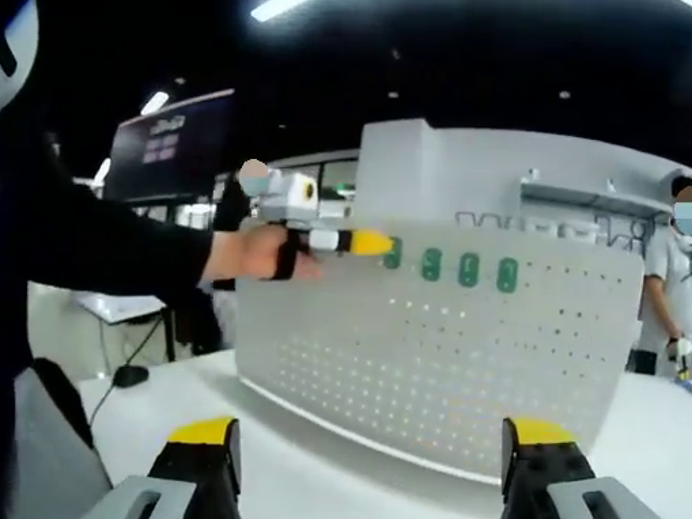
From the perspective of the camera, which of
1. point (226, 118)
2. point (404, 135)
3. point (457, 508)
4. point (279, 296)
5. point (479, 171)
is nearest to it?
point (457, 508)

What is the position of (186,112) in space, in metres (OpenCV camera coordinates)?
(-0.503, -0.470, 0.717)

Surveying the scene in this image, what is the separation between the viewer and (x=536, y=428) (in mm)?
74

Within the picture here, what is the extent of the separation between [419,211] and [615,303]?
256.4 centimetres

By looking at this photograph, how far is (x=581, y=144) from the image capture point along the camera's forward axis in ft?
6.282

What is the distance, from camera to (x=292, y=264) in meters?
0.396

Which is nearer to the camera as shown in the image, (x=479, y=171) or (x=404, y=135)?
(x=479, y=171)

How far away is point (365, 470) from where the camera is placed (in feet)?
1.133

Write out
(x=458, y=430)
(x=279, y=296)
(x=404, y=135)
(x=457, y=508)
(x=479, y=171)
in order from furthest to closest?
(x=404, y=135), (x=479, y=171), (x=279, y=296), (x=458, y=430), (x=457, y=508)

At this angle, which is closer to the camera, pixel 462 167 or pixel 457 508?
pixel 457 508

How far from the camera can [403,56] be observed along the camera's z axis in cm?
201.0

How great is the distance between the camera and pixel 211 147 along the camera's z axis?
0.696 m

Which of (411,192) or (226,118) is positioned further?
(411,192)

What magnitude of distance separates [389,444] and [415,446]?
4.6 centimetres

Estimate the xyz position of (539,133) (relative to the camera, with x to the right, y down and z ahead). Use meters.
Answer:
(1.841, -1.301, 2.171)

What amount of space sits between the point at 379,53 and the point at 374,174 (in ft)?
4.275

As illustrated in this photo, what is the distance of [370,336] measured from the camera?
420 millimetres

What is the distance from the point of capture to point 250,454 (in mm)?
353

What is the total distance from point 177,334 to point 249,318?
249.6 centimetres

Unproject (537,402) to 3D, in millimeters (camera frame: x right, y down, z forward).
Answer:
(249, 184, 281)

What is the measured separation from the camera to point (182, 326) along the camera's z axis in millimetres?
2463

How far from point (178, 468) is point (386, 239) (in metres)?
0.312

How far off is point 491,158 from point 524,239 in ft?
8.730
